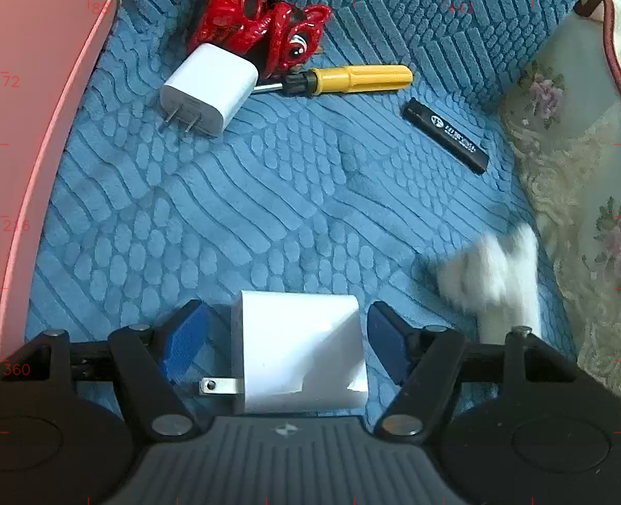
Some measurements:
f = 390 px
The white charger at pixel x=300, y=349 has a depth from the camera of 141 mm.
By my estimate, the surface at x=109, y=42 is 205 mm from the camera.
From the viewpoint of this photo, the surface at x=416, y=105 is 288 mm away.
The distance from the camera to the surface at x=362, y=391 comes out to 142 mm.
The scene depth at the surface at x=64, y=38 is 133 mm.
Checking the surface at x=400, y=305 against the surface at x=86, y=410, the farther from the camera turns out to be the surface at x=400, y=305.
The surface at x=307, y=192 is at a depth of 220 mm.
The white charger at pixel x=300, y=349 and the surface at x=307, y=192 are 105 mm apart.
